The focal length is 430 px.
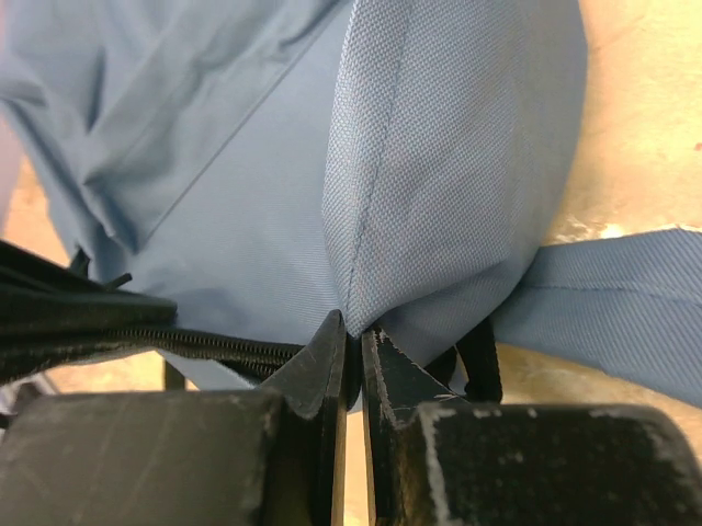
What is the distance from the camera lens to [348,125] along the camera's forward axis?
119 mm

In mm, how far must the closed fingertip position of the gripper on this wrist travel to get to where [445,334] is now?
35

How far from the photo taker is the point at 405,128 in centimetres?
12.2

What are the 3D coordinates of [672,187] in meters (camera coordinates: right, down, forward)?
(0.128, -0.033, 0.174)

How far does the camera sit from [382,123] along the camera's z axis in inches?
4.72

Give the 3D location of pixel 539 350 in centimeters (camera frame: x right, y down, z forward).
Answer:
(7.6, 3.4, 18.2)

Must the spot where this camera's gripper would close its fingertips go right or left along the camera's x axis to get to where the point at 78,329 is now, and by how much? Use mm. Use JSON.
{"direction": "left", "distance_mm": 92}

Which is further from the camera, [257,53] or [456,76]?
[257,53]

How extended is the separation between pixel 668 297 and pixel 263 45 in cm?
25.4

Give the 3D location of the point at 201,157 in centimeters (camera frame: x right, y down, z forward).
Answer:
(-10.6, -7.5, 28.6)

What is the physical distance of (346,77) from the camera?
116 millimetres

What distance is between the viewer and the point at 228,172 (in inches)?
10.86

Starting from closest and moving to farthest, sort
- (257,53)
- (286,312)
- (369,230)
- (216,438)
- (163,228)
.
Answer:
(216,438) < (369,230) < (286,312) < (257,53) < (163,228)

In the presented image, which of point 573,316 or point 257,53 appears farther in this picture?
point 257,53

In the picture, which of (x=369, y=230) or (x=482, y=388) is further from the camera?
(x=482, y=388)

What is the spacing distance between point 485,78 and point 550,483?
0.133 m

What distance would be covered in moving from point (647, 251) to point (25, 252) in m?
0.241

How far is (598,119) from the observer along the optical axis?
0.616 feet

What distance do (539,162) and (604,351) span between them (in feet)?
0.254

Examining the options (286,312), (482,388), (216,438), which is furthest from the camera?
(286,312)

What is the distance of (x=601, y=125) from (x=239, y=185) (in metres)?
0.200

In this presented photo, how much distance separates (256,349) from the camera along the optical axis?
155 mm

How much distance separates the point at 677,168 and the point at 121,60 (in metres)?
0.339

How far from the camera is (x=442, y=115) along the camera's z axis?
126 mm

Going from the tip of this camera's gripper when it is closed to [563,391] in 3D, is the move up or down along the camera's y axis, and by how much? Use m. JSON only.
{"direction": "down", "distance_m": 0.036}

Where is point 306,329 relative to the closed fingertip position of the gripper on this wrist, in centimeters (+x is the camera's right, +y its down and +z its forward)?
(-2.7, 1.4, 8.0)

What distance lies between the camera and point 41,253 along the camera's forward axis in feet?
1.364
